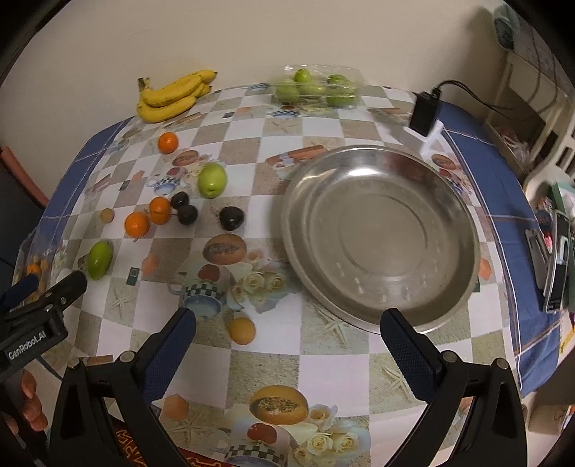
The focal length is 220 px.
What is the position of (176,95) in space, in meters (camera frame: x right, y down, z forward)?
(-0.254, -0.353, 0.374)

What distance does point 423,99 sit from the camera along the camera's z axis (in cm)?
22.4

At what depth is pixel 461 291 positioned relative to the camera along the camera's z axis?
0.567ft

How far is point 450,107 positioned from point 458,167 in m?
0.30

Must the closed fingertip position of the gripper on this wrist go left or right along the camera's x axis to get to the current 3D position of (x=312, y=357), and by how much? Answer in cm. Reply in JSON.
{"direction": "right", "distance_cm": 2.3}

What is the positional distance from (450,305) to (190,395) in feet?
0.90

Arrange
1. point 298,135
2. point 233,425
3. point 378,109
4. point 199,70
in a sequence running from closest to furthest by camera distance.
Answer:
point 233,425
point 298,135
point 378,109
point 199,70

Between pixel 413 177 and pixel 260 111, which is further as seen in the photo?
pixel 260 111

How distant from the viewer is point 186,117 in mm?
401

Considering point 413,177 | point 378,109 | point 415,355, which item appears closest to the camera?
point 415,355

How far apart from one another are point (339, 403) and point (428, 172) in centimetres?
29.3

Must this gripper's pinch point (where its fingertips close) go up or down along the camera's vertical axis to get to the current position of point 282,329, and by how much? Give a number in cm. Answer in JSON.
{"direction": "down", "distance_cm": 4.2}

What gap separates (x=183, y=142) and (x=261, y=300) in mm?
333

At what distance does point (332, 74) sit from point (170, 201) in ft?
1.41

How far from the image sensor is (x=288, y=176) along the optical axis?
0.28m

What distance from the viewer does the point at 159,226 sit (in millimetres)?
269

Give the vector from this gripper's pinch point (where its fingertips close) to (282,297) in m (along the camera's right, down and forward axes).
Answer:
(-0.005, 0.014, 0.086)

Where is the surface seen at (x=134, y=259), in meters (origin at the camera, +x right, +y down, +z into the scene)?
(-0.206, 0.017, 0.249)

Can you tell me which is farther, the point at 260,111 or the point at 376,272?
the point at 260,111

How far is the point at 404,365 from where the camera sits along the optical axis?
0.248ft

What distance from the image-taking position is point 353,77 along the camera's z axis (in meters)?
0.36

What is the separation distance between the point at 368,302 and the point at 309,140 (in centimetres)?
25.2

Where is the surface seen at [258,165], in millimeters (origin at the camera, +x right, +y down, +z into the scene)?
(-40, -118, 300)

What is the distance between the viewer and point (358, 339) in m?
0.19

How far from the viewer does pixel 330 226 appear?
0.803ft

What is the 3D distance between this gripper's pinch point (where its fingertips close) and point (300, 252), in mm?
92

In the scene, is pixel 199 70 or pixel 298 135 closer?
pixel 298 135
